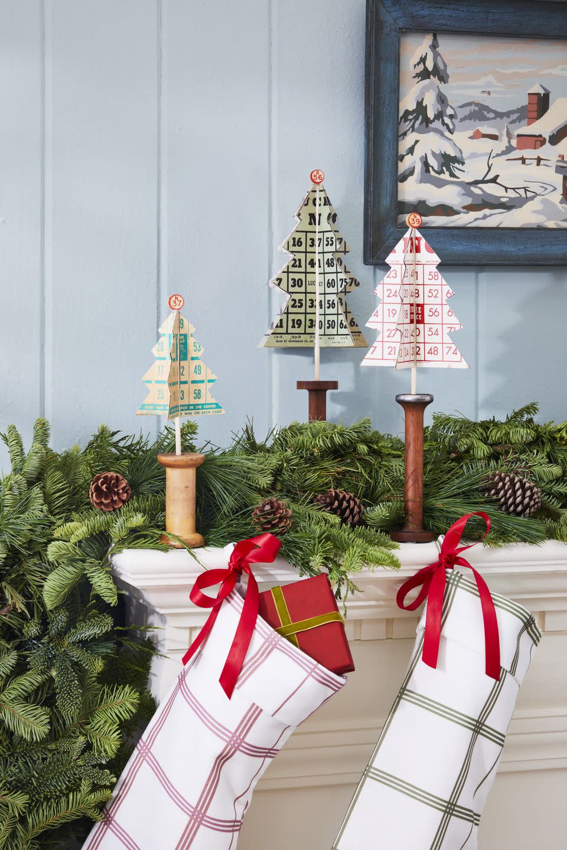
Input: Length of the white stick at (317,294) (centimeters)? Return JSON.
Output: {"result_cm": 26.6}
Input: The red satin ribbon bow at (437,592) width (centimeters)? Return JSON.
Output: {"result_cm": 10.2}
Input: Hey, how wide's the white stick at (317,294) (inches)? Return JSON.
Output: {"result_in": 0.2}
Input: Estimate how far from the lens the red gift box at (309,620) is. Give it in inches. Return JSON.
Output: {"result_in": 42.9}
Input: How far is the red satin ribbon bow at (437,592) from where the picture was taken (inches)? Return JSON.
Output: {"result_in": 45.3}
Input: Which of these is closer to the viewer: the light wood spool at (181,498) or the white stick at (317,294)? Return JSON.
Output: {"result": "light wood spool"}
